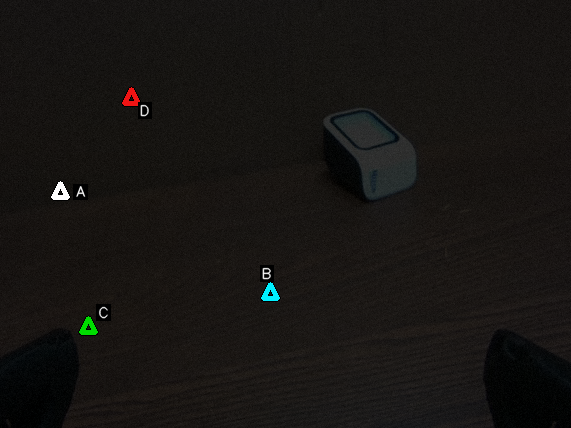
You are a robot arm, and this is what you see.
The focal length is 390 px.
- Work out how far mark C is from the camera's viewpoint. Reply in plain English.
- The camera is 13.8 inches from mark C.
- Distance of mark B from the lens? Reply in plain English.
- About 14.7 inches from the camera.
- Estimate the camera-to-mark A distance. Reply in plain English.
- Maybe 23.4 inches.
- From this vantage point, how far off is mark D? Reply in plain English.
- The depth is 21.8 inches.
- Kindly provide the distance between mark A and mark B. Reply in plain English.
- I get 16.5 inches.
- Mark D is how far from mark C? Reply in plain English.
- Estimated: 13.5 inches.
